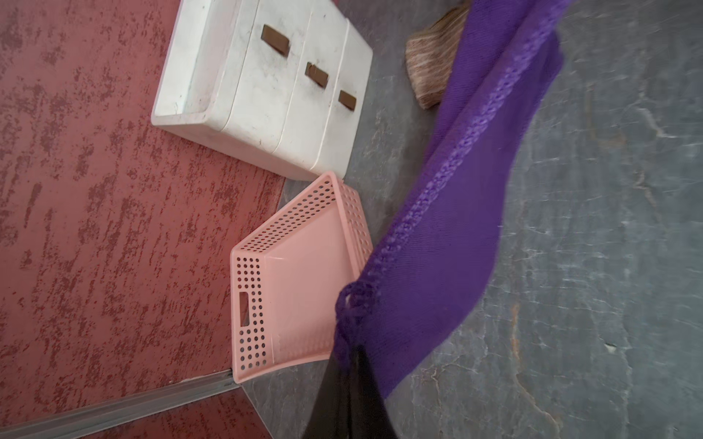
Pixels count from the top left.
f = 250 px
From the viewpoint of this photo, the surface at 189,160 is 49 centimeters away.
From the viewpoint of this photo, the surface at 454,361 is 31 centimeters away.
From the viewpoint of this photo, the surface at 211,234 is 55 centimeters away.
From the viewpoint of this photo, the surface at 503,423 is 27 centimeters away.
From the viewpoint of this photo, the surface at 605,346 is 23 centimeters away.
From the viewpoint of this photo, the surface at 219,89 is 31 centimeters away.
